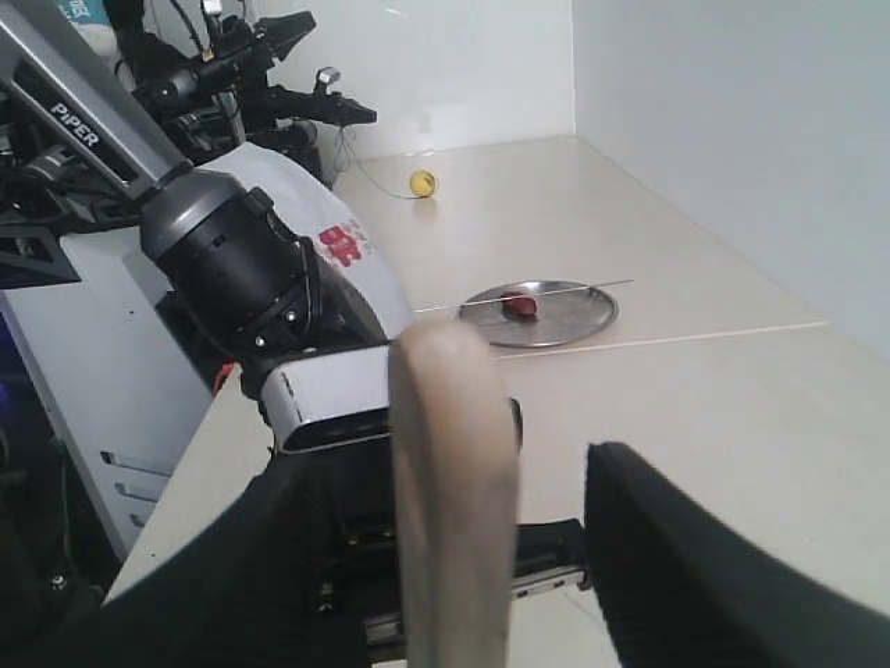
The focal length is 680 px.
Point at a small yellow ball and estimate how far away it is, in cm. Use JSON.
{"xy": [420, 183], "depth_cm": 151.1}
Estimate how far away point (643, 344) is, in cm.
76.8
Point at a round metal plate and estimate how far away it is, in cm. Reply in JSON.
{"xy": [541, 313], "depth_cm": 86.5}
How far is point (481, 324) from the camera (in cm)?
85.6
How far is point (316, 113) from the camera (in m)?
1.53
